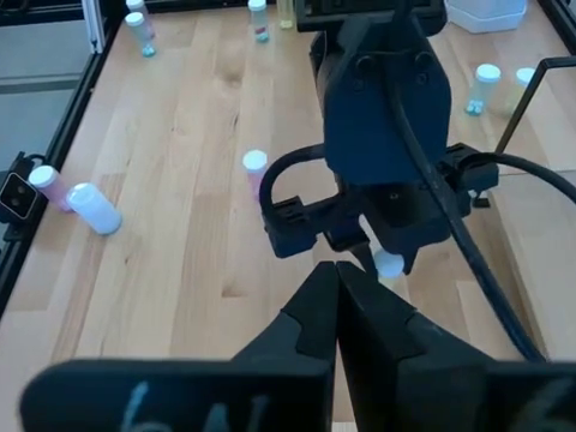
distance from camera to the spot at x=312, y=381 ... 1.4 inches
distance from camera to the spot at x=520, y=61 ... 21.8 inches
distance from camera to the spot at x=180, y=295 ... 16.0 inches
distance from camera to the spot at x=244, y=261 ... 16.6 inches
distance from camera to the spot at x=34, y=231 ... 18.6 inches
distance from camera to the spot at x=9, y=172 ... 17.7 inches
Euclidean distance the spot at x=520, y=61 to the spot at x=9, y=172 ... 26.9 inches
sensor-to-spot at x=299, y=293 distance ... 3.4 inches
